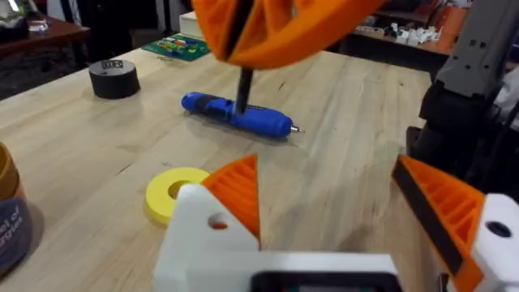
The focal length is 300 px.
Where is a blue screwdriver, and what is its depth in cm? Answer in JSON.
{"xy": [262, 121], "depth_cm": 48.7}
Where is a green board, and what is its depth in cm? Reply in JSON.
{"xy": [188, 52], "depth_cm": 80.3}
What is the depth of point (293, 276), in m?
0.10
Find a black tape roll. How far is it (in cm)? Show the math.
Pixel: (114, 79)
Edges: (92, 83), (136, 73)
Size in the image = sqrt((136 - 92)^2 + (83 - 73)^2) = 45 px
Real size: about 8.2 cm
Depth = focal length * real size / size in the image = 300 * 8.2 / 45 = 54.7 cm
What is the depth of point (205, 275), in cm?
10.3
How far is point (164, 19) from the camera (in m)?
2.66
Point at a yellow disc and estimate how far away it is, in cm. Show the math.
Pixel: (166, 182)
Edges: (148, 214), (188, 168)
Size in the image = sqrt((188 - 148)^2 + (214 - 168)^2) = 61 px
Real size: about 8.0 cm
Depth = focal length * real size / size in the image = 300 * 8.0 / 61 = 39.3 cm
